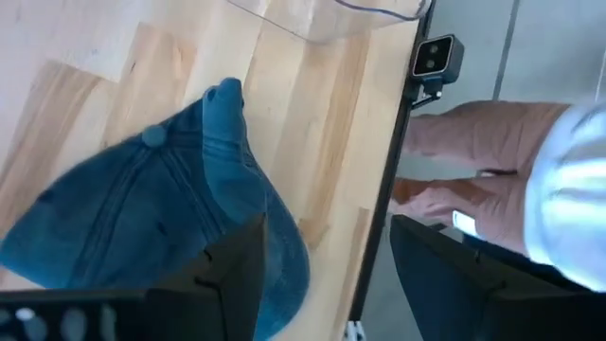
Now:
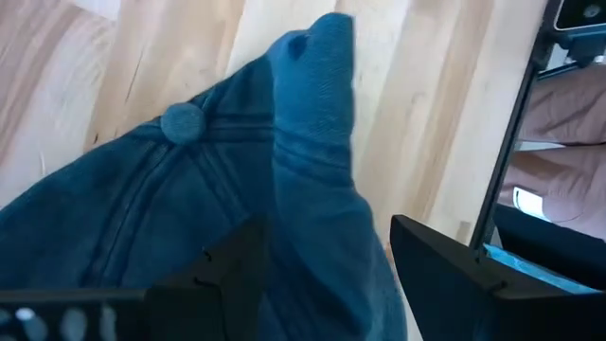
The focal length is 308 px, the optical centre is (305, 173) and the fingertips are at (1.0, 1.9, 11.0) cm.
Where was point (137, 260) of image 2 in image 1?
[127, 210]
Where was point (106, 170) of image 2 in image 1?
[111, 160]
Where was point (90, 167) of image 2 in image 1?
[101, 158]
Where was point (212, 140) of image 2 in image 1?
[171, 146]
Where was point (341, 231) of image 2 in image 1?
[239, 188]
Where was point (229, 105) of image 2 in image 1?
[182, 126]
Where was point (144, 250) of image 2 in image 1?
[131, 207]
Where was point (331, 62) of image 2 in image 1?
[226, 101]
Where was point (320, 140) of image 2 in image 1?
[222, 139]
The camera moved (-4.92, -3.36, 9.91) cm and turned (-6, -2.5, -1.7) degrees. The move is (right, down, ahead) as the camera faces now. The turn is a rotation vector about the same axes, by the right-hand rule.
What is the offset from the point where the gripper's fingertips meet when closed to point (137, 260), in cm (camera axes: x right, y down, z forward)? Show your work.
Same point in image 1: (127, 210)
Lens distortion: small
Without the rotation = (127, 210) rotated by (6, 2.5, 1.7) degrees = (145, 172)
Parallax in y = 172 − 260 = -88 px
Pixels from centre = 172 − 173 = -1 px
Depth = (focal length × move down − pixels from centre × move ahead) ÷ parallax = (308 × (-3.36) − (-1) × 9.91) ÷ (-88) = (-1034.88 − (-9.91)) ÷ (-88) = -1024.97 ÷ (-88) = 11.6 cm
Right of the camera = (x − centre x) × depth ÷ focal length = (137 − 305) × 11.6 ÷ 308 = -6.3 cm
Down from the camera = (y − centre y) × depth ÷ focal length = (260 − 173) × 11.6 ÷ 308 = 3.3 cm
From the fingertips = (right, down, depth) − fingertips = (-6.3, 3.3, 11.6) − (1.0, 1.9, 11.0) = (-7.3, 1.4, 0.6) cm
Would closing now pinch that exact spot? no
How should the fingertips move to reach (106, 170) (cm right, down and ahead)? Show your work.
Same point in image 1: (111, 160)
Lens distortion: small
Without the rotation = (111, 160) rotated by (6, 2.5, 1.7) degrees = (128, 123)
Parallax in y = 123 − 170 = -47 px
Pixels from centre = 123 − 173 = -50 px
Depth = (focal length × move down − pixels from centre × move ahead) ÷ parallax = (308 × (-3.36) − (-50) × 9.91) ÷ (-47) = (-1034.88 − (-495.5)) ÷ (-47) = -539.38 ÷ (-47) = 11.5 cm
Right of the camera = (x − centre x) × depth ÷ focal length = (106 − 305) × 11.5 ÷ 308 = -7.4 cm
Down from the camera = (y − centre y) × depth ÷ focal length = (170 − 173) × 11.5 ÷ 308 = -0.1 cm
From the fingertips = (right, down, depth) − fingertips = (-7.4, -0.1, 11.5) − (1.0, 1.9, 11.0) = (-8.4, -2.0, 0.5) cm
Would closing now pinch that exact spot? no
